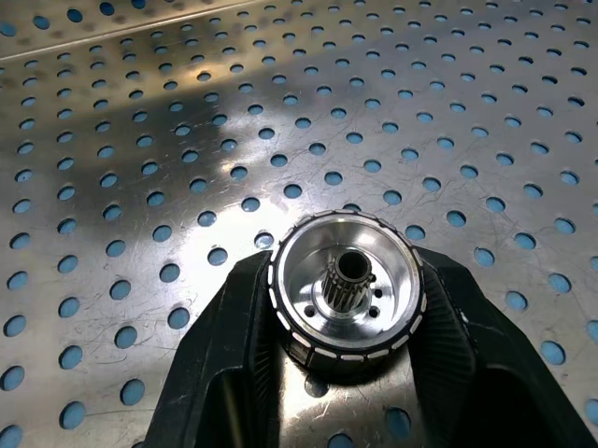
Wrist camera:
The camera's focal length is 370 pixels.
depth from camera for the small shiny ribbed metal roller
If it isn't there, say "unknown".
About 3.1 inches from the camera.
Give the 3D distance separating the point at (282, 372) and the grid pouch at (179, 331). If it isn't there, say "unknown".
unknown
